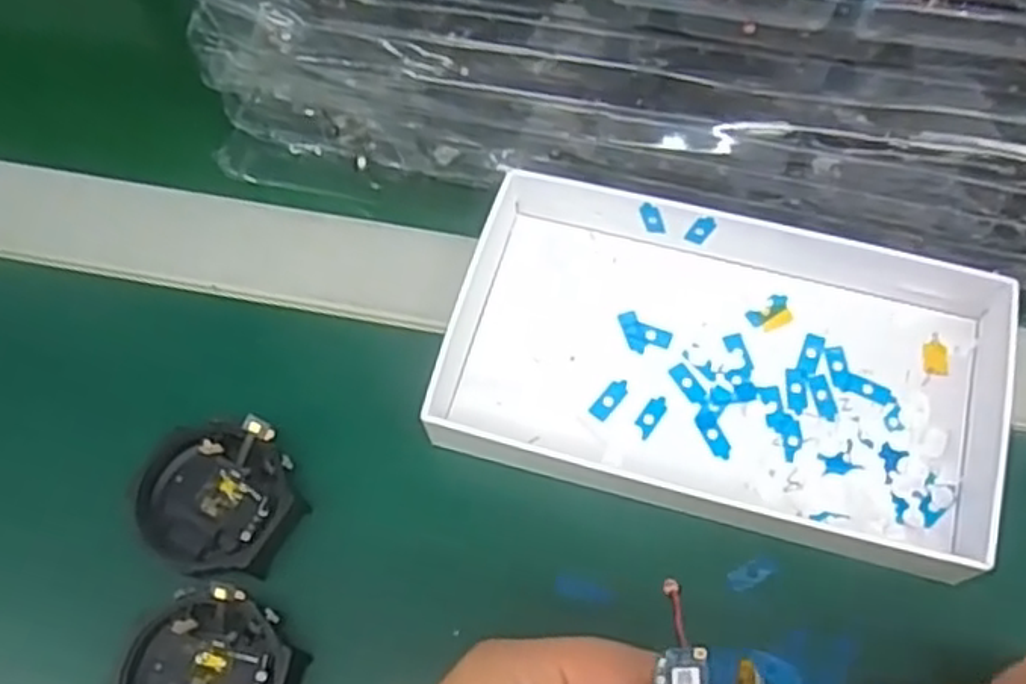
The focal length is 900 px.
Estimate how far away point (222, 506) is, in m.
0.28
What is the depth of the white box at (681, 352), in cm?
29.8
